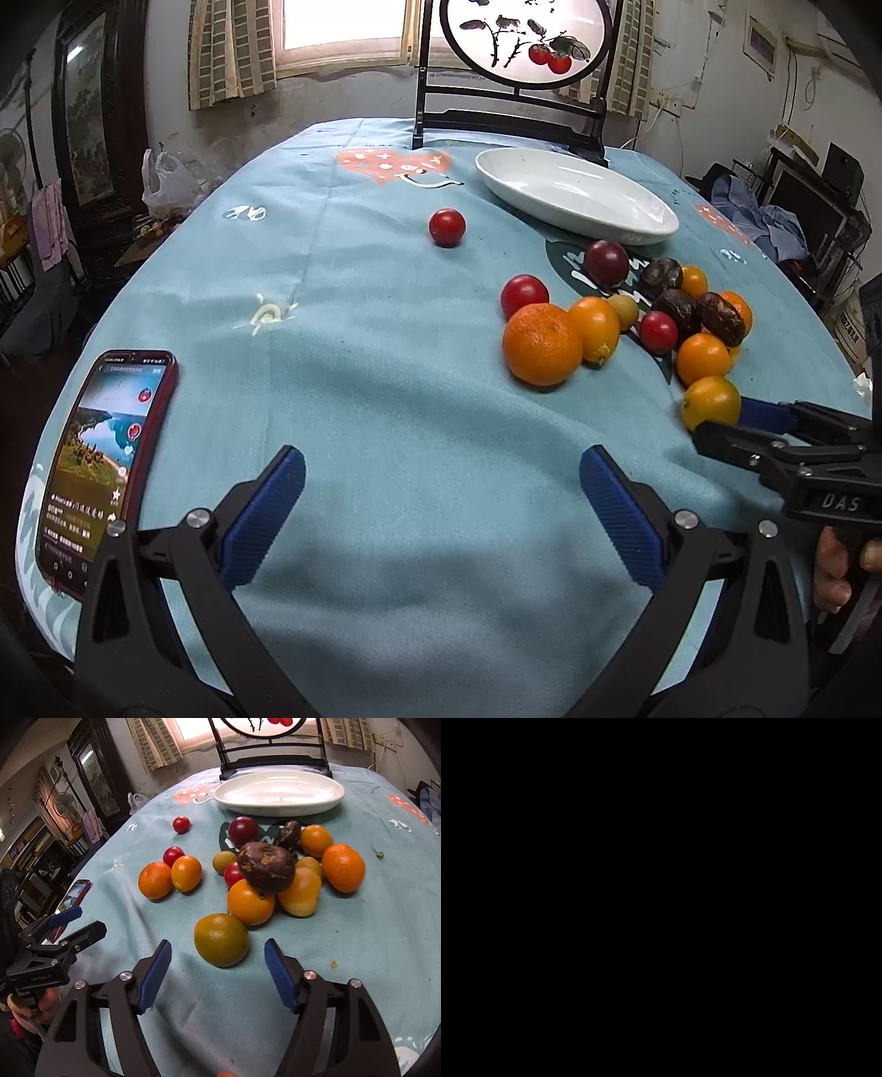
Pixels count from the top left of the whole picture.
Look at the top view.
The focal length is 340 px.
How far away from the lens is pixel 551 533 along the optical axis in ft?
0.399

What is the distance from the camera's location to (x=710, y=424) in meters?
0.126

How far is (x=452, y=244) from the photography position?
0.271 m

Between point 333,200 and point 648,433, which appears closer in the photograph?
point 648,433

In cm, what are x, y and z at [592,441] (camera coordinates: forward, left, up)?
(14.0, -6.9, -4.1)

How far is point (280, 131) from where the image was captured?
3.150 feet

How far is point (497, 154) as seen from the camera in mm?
395

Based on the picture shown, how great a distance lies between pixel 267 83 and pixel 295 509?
4.150 feet

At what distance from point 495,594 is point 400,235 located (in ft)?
0.852

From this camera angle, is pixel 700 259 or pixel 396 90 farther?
pixel 396 90

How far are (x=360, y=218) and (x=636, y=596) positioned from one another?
0.332 m

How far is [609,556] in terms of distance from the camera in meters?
0.112

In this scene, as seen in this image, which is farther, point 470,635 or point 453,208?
point 453,208

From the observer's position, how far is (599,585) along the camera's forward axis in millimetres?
103

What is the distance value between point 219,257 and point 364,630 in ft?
0.927

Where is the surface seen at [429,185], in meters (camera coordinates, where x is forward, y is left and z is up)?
(0.351, 0.013, 0.186)

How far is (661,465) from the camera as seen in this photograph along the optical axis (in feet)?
0.452
